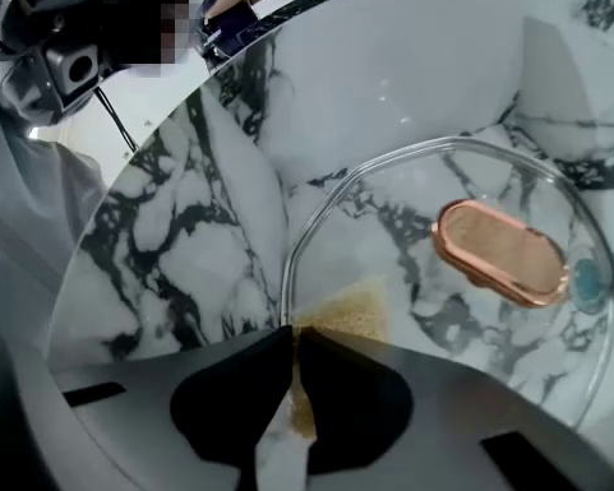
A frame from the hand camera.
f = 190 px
[request] Given the spot at pixel column 351, row 148 and the spot at pixel column 368, row 274, return the one closer to the camera. Tell me briefly.
[reply] Should be the spot at pixel column 368, row 274.
[request] Given the spot at pixel column 398, row 291 and the spot at pixel column 291, row 315, return the one closer to the camera. Tell me briefly.
[reply] Should be the spot at pixel column 398, row 291.
[request] What's the z-distance of the spot at pixel column 400, row 258 from the camera? Tell me briefly.
[reply] Estimated at 15.9 centimetres.
[request] Please determine how far apart the spot at pixel column 398, row 291 and the spot at pixel column 250, row 267 are. Tell me briefly.
[reply] Somewhere around 12.0 centimetres.
[request] How far back from the lens is the spot at pixel column 250, row 267? Tell me briefly.
[reply] About 14.7 centimetres from the camera.
